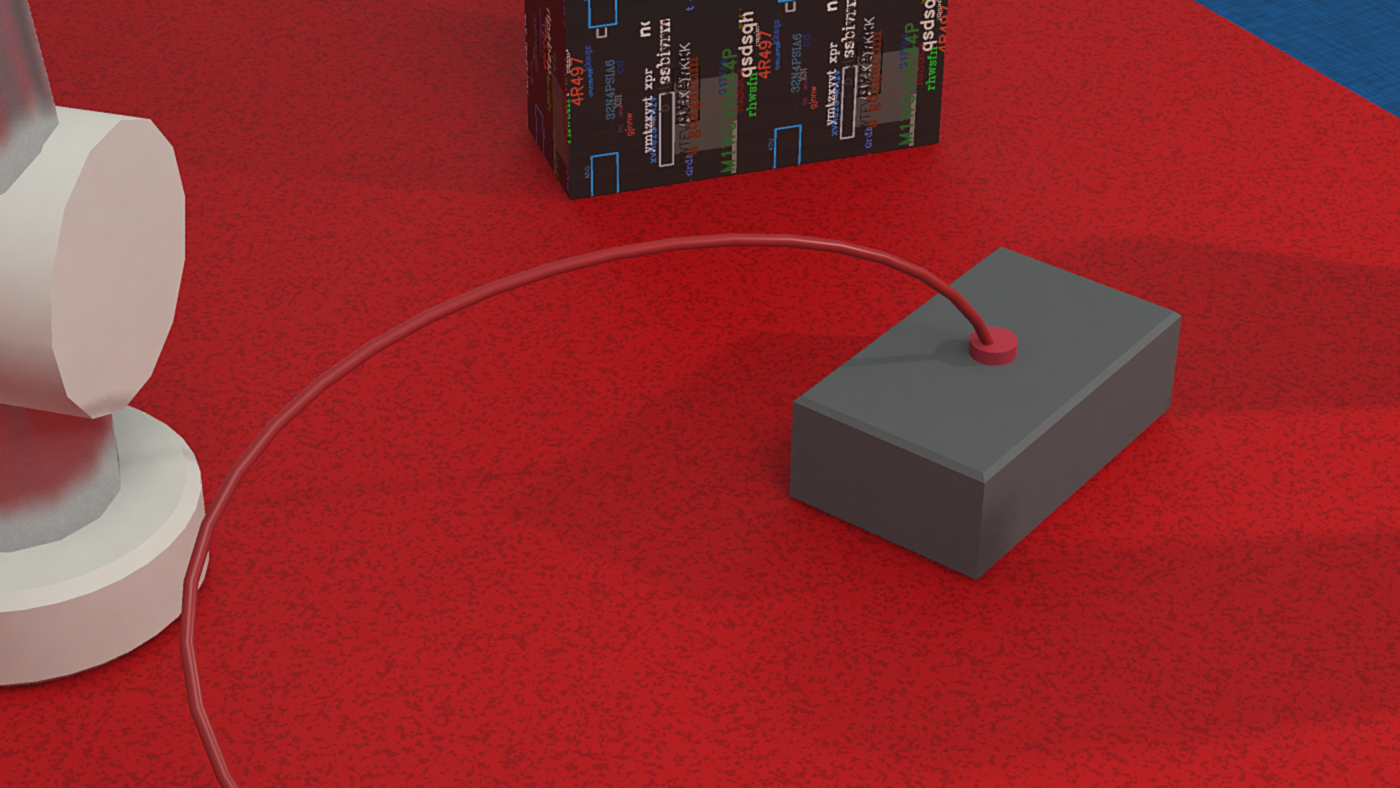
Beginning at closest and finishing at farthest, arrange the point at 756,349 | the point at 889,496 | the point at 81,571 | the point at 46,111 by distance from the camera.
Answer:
the point at 46,111
the point at 81,571
the point at 889,496
the point at 756,349

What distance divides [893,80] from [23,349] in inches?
17.04

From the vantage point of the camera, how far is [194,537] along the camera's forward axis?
2.714 ft

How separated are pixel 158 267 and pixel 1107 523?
313mm

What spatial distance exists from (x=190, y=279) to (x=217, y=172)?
81 millimetres

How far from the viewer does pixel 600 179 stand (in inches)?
41.18

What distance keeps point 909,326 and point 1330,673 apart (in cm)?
18.1

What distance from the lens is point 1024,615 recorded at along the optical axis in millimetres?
835

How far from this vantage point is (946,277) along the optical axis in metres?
1.002

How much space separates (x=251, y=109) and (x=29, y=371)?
380 mm

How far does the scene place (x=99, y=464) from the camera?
80.9cm

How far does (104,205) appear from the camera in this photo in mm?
752

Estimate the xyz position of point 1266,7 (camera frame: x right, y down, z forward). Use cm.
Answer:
(56.1, -38.3, 266.9)

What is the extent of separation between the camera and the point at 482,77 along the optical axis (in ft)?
3.719

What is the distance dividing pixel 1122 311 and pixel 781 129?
0.204 metres

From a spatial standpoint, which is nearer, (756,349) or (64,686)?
(64,686)

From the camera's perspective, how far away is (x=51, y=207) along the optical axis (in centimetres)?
72.9

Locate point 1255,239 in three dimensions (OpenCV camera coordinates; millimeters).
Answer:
(212, -59, 1027)

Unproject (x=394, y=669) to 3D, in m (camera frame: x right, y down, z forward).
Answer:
(-0.092, 0.083, 0.811)

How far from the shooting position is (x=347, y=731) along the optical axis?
31.00 inches

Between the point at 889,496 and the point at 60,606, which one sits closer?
the point at 60,606

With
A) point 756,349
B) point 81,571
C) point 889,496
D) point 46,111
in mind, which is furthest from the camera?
point 756,349
